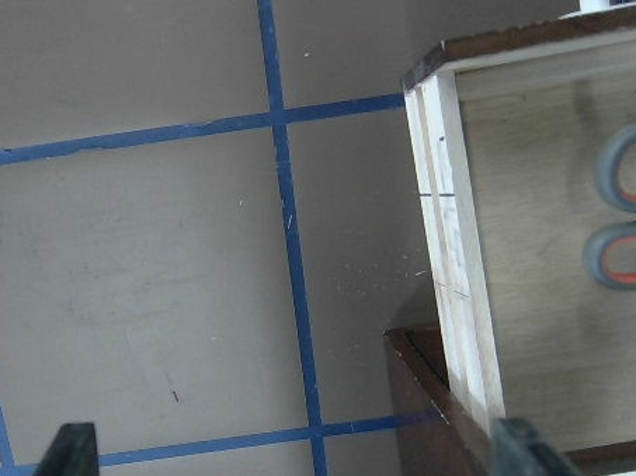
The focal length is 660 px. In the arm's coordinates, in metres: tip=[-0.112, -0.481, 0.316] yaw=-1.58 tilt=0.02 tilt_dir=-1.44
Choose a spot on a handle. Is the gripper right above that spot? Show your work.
Handle: pixel (595, 2)
Spot straight below the gripper: (262, 234)
Gap right in the image ≈ 0.152 m
Gap up in the image ≈ 0.126 m
Image right, in the arm's axes = (cos(yaw), sin(yaw)) = (cos(-1.58), sin(-1.58)) = (-0.009, -1.000)
Image up, in the arm's axes = (-sin(yaw), cos(yaw)) = (1.000, -0.009)
Move = gap right × image right + gap up × image up = 0.152 × (-0.009, -1.000) + 0.126 × (1.000, -0.009) = (0.125, -0.153) m
Target = tip + move = (-0.112, -0.481) + (0.125, -0.153) = (0.013, -0.634) m
Length of the move = √(0.125² + (-0.153)²) = 0.198 m
Lined up (within 0.02 m)? 0.198 ≥ 0.02, so no
